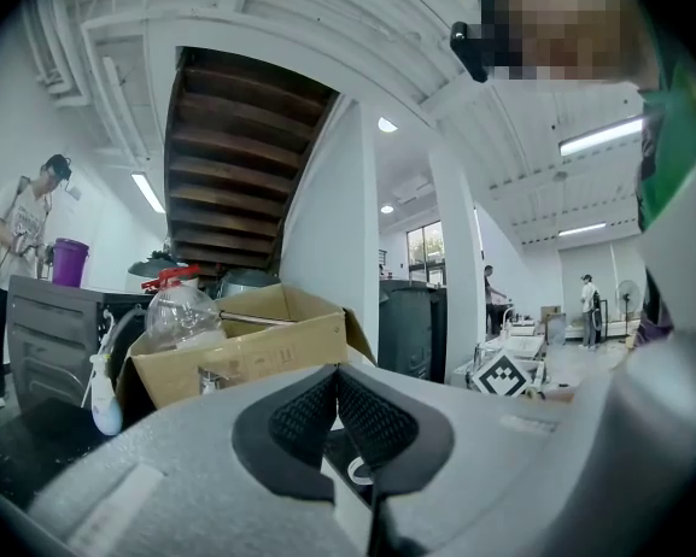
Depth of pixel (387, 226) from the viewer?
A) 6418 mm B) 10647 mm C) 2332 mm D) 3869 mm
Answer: A)
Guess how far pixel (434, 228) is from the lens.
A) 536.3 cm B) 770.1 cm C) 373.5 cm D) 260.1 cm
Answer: A)
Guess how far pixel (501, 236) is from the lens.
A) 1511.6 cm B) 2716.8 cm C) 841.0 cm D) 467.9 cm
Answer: D)
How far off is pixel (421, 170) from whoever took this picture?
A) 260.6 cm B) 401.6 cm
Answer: B)
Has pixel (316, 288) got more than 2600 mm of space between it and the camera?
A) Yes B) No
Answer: B)
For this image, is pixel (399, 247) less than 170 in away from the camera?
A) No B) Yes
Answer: A)
